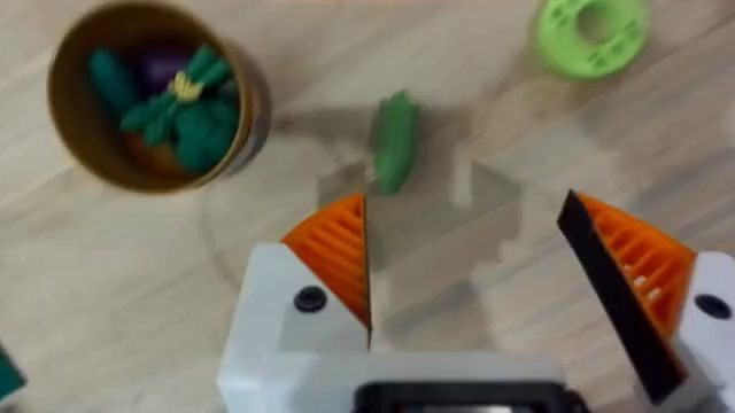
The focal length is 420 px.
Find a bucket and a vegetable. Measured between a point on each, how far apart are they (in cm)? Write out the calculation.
Bucket: pixel (151, 98), depth ≈ 35.9 cm
Vegetable: pixel (394, 140), depth ≈ 36.0 cm
Offset across the image ≈ 21.2 cm
Depth offset = 36.0 − 35.9 = 0.1 cm
Total distance = √(offset across the image² + depth offset²) = √(21.2² + 0.1²) = 21.2 cm
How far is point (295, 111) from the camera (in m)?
0.39
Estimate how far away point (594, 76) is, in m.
0.37
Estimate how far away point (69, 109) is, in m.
0.32
